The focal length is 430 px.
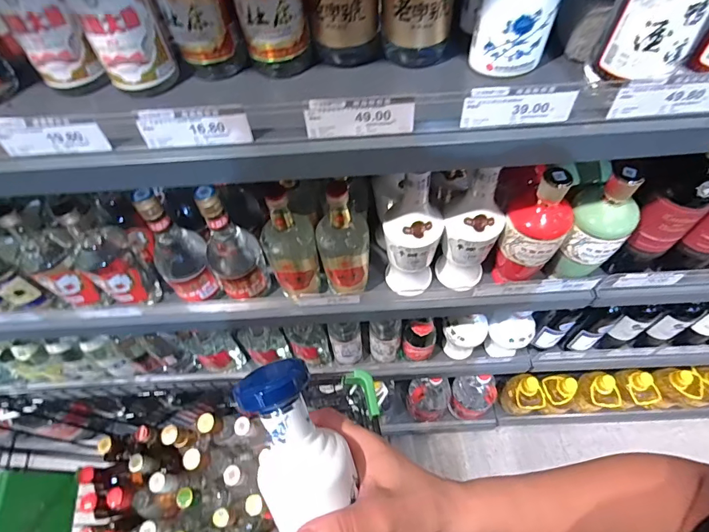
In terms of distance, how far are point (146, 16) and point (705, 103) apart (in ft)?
1.738

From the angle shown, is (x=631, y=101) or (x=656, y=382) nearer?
(x=631, y=101)

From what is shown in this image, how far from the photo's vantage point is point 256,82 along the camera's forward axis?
18.73 inches

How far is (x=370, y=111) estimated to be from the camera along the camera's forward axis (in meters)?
0.389

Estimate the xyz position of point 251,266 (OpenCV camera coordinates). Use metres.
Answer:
(-0.157, 0.000, 0.649)

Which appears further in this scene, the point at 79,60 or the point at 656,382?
the point at 656,382

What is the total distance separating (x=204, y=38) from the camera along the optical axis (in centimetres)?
42.9

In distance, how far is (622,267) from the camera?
2.302 feet

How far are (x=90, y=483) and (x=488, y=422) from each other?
1027mm

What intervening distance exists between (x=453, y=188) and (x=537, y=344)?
51.1cm

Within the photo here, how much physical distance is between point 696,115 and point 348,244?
1.323 feet

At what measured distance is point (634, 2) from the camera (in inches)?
13.65

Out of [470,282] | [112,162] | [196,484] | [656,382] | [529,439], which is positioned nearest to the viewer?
[112,162]

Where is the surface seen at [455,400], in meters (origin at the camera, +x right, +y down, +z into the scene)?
(0.294, 0.388, 1.231)

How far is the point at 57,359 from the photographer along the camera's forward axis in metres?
0.891

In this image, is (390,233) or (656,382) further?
(656,382)

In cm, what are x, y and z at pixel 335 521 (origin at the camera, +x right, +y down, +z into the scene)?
(-1.2, 15.8, 26.3)

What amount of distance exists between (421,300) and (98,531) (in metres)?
0.738

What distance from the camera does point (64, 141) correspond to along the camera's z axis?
1.326 ft

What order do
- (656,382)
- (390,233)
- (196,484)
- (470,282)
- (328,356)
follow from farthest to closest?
(656,382) → (328,356) → (196,484) → (470,282) → (390,233)

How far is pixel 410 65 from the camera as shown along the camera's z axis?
47.1 centimetres

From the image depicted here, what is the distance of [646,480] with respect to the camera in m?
0.326

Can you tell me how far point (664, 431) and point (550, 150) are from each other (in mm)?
1369
